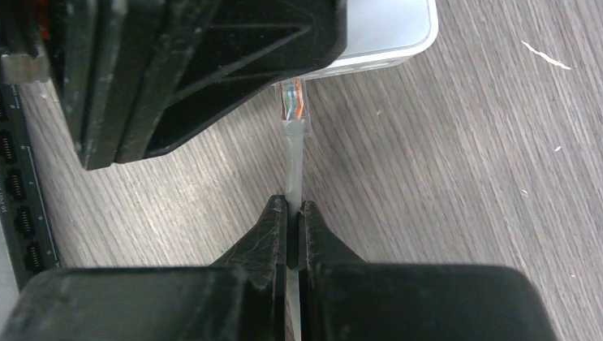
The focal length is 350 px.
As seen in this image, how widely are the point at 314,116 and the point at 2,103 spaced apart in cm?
12.0

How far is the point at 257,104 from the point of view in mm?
148

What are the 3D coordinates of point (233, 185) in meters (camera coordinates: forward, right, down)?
(0.150, -0.029, 0.006)

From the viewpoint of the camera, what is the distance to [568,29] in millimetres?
154

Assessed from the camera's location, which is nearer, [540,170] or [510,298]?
[510,298]

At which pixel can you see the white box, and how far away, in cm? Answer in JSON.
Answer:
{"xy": [384, 24], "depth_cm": 12.6}

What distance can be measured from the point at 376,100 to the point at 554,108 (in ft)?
0.272

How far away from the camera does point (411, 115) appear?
0.502 feet

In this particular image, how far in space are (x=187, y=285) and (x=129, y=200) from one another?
0.426 ft

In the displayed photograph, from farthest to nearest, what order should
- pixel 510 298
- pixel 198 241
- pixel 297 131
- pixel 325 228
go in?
1. pixel 198 241
2. pixel 297 131
3. pixel 325 228
4. pixel 510 298

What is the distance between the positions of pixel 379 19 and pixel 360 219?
3.22 inches

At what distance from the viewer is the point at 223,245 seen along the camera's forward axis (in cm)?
15.2

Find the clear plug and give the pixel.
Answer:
[293,107]

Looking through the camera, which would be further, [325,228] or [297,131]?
[297,131]

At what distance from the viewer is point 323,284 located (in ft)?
0.117

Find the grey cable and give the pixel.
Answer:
[293,170]

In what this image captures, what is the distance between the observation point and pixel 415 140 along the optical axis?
0.154 m

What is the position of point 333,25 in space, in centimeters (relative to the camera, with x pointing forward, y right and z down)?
(9.6, 0.9, -4.0)

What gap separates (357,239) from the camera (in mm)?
157

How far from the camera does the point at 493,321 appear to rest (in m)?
0.031
